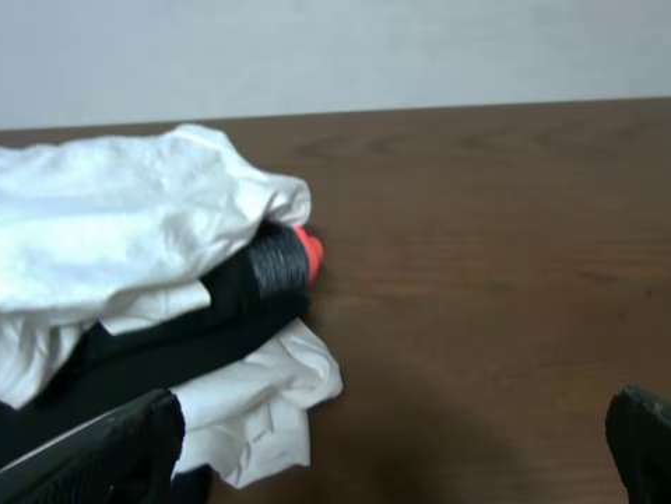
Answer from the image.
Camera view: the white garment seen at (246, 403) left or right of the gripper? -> Hmm, left.
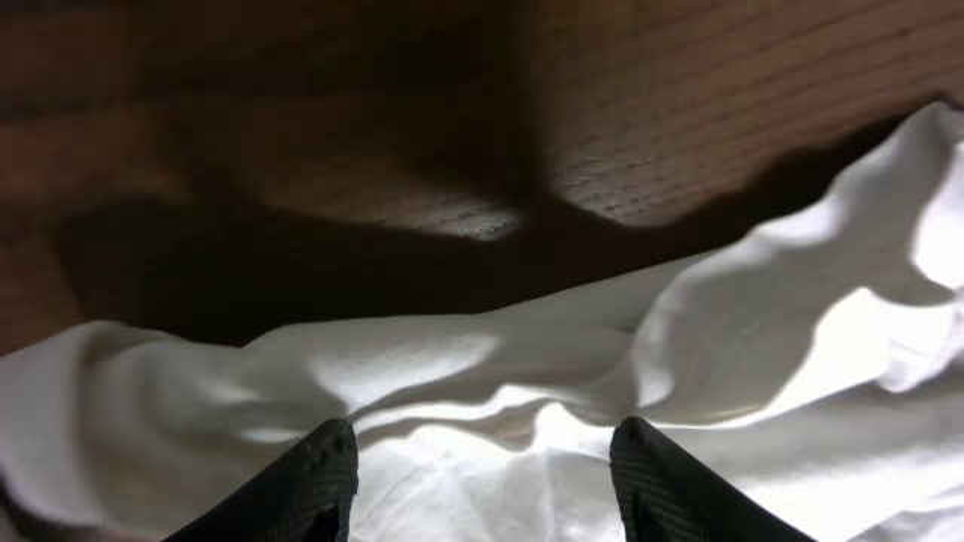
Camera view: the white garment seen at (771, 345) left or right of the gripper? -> Hmm, right.
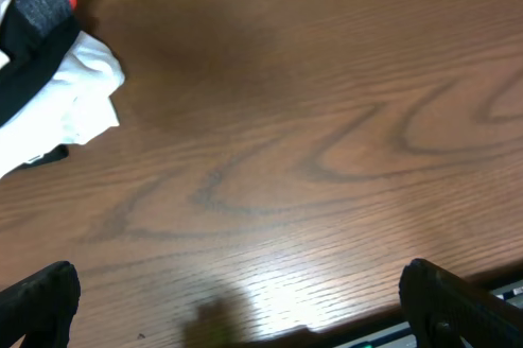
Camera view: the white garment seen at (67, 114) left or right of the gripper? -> Hmm, left.
